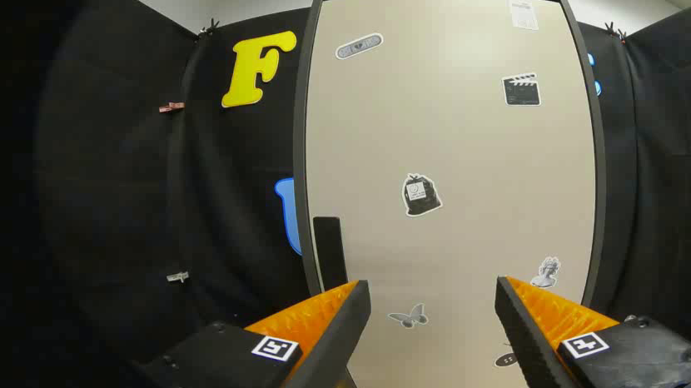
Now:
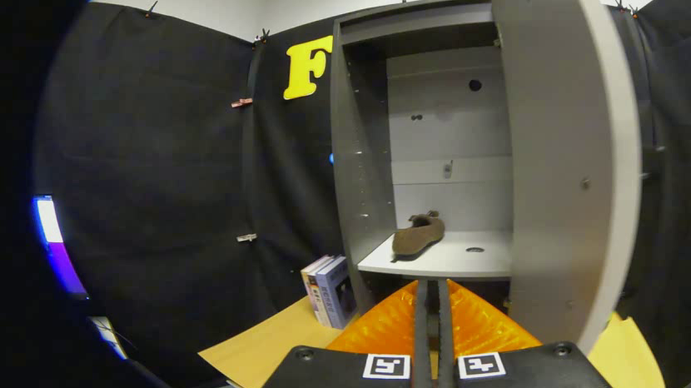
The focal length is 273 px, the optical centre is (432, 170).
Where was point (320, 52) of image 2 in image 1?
[274, 50]
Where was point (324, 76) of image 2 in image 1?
[276, 80]
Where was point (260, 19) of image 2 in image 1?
[212, 10]
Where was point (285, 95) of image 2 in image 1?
[224, 101]
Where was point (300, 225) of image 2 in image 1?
[237, 265]
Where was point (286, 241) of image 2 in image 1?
[224, 283]
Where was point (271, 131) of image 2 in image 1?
[204, 147]
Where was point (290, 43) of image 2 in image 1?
[239, 38]
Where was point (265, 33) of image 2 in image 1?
[214, 24]
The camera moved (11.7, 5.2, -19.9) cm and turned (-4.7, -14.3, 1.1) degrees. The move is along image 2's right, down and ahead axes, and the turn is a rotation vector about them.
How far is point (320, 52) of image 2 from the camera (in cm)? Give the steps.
In image 1: (274, 50)
Lens distortion: too large to triangulate
Depth ≈ 103.8 cm
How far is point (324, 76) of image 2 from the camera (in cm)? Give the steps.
In image 1: (276, 80)
Lens distortion: too large to triangulate
Depth ≈ 104.1 cm
